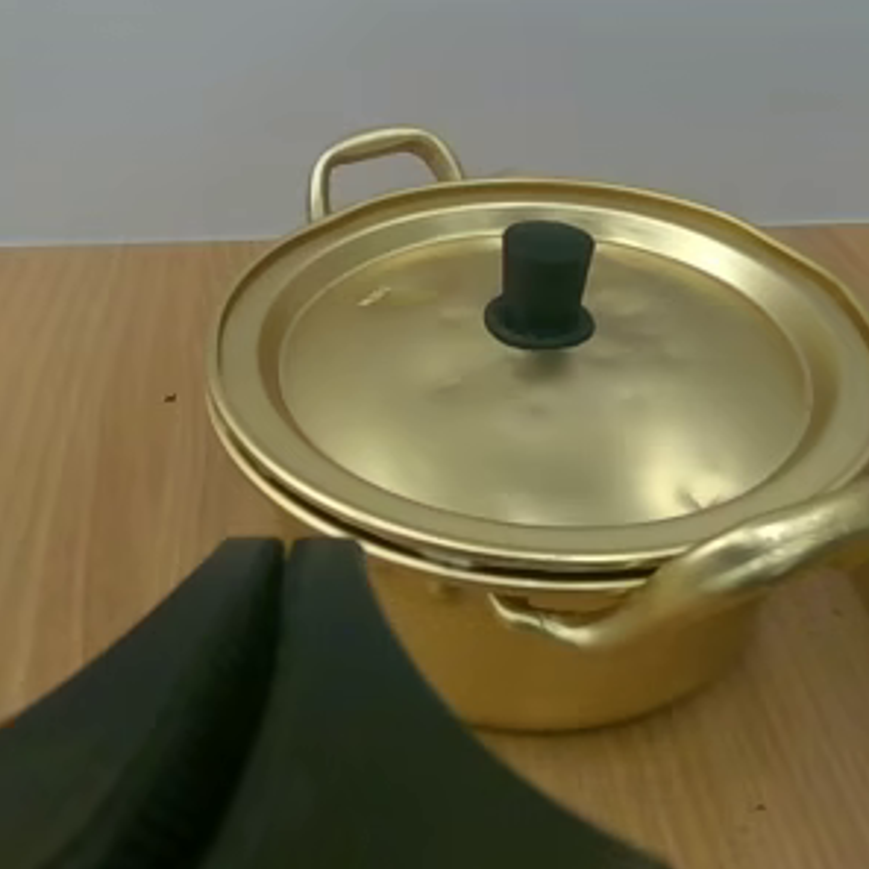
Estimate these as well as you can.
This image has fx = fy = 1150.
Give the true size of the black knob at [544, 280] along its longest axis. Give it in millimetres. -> ~31 millimetres
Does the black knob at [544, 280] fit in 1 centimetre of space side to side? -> no
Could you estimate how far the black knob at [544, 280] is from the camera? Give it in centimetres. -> ~27.3 centimetres
